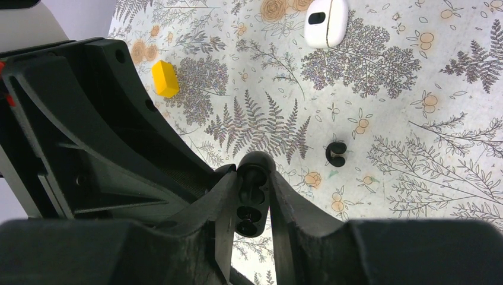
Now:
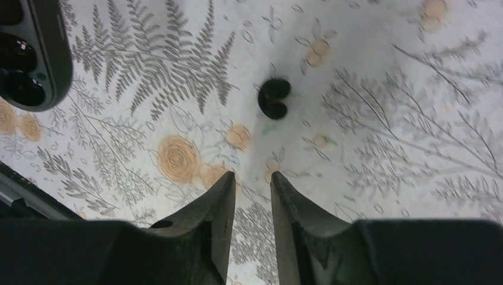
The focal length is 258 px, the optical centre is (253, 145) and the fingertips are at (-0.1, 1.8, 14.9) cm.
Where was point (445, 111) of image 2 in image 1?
[448, 159]
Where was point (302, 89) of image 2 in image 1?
[353, 148]
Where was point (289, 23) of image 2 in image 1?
[344, 110]
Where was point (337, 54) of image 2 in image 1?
[374, 127]
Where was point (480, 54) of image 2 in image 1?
[463, 124]
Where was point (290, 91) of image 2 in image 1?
[346, 149]
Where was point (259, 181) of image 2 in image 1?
[327, 209]
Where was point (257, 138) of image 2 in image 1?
[325, 179]
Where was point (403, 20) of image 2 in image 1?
[412, 107]
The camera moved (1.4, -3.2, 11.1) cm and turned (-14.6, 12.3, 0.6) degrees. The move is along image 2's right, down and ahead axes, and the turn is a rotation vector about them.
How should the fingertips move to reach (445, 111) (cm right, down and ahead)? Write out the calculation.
Match in image 1: (448, 159)
Lens distortion: small
With the camera's turn undone = (448, 159) rotated by (14.6, -12.3, -0.6) degrees = (374, 93)
Shift in x = 374 - 445 = -71 px
Pixels from centre = 374 - 253 = 121 px
Depth = (focal length · move right - pixels from centre · move ahead) / shift = (258 · 1.4 - 121 · 11.1) / (-71) = (361.2 - 1343.1) / (-71) = -981.9 / (-71) = 13.8 cm
Right of the camera ≈ 10.4 cm
Down from the camera ≈ -1.9 cm
From the fingertips = (right, down, depth) - fingertips = (10.4, -1.9, 13.8) - (-0.1, 1.8, 14.9) = (10.5, -3.7, -1.1) cm
Is that point where the fingertips would close? no
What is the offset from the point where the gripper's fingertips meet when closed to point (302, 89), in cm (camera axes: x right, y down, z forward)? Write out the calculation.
Match in image 1: (353, 148)
Lens distortion: small
With the camera's turn undone = (353, 148) rotated by (14.6, -12.3, -0.6) degrees = (295, 82)
Shift in x = 295 - 302 = -7 px, too small to triangulate
Depth by eye ≈ 16.6 cm
Right of the camera = (x - centre x) · depth / focal length = (302 - 253) · 16.6 / 258 = 3.2 cm
Down from the camera = (y - centre y) · depth / focal length = (89 - 145) · 16.6 / 258 = -3.6 cm
From the fingertips = (right, down, depth) - fingertips = (3.2, -3.6, 16.6) - (-0.1, 1.8, 14.9) = (3.3, -5.4, 1.7) cm
Is that point where the fingertips would close? no
